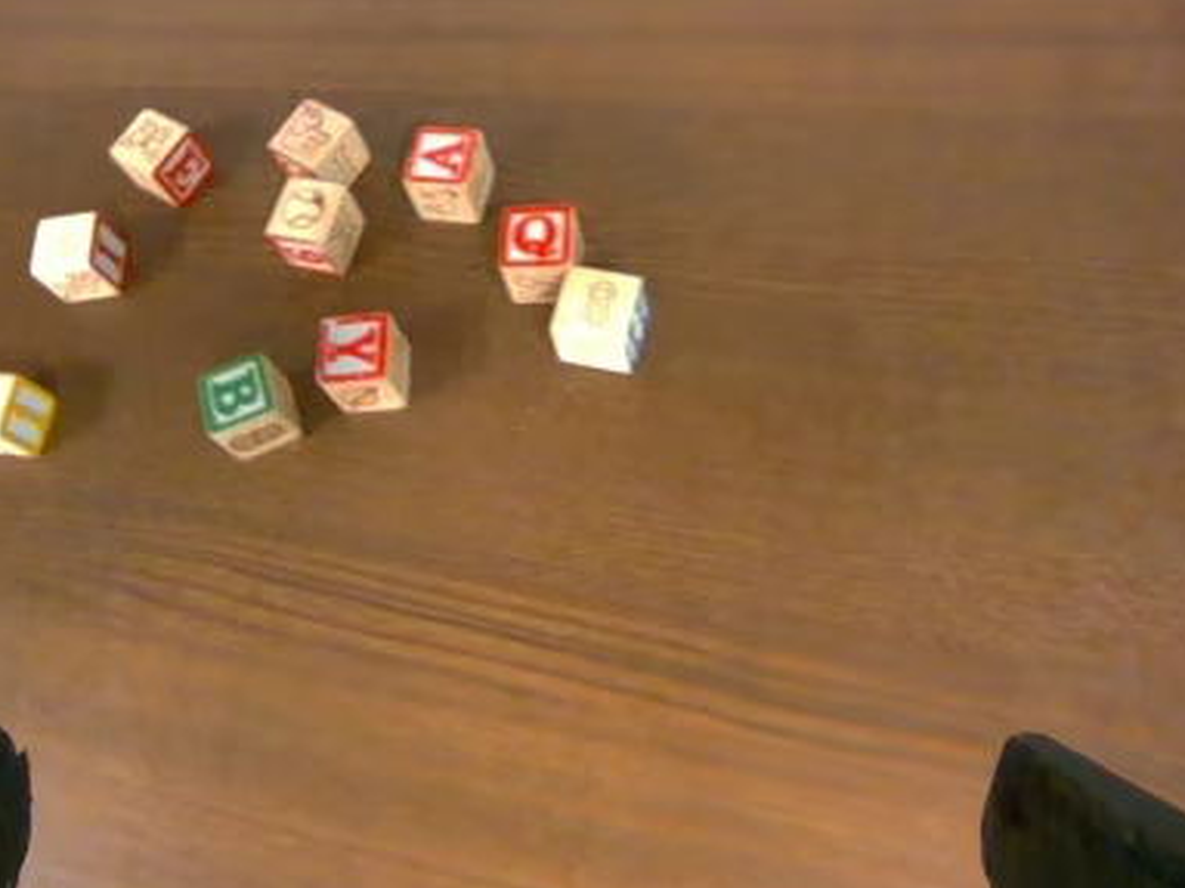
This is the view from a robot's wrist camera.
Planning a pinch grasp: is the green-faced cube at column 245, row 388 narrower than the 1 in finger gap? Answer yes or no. No.
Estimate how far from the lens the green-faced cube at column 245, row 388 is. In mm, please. The green-faced cube at column 245, row 388 sits about 423 mm away.
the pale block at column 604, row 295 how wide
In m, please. The pale block at column 604, row 295: about 0.038 m.
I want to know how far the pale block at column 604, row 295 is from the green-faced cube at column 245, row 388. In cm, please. It comes to 15.5 cm.
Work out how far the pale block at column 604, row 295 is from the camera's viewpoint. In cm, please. Around 40.7 cm.
